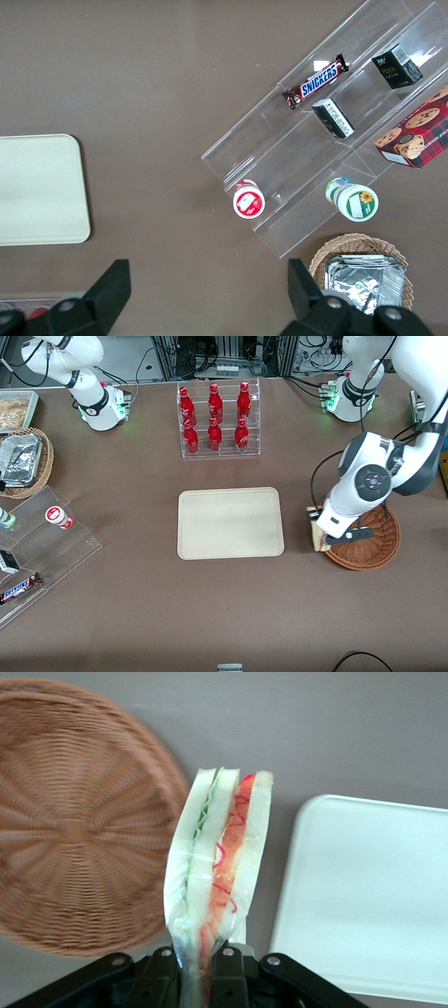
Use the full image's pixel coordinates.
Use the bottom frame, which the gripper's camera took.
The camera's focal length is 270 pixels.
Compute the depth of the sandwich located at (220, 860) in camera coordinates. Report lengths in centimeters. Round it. About 14 centimeters
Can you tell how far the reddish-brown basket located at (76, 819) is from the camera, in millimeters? About 312 millimeters
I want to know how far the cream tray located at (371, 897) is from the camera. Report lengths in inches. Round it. About 13 inches
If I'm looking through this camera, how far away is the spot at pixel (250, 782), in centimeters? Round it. About 16 centimeters
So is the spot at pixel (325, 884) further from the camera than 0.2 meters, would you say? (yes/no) Yes
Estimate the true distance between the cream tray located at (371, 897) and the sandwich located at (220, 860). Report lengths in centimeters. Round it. About 28 centimeters
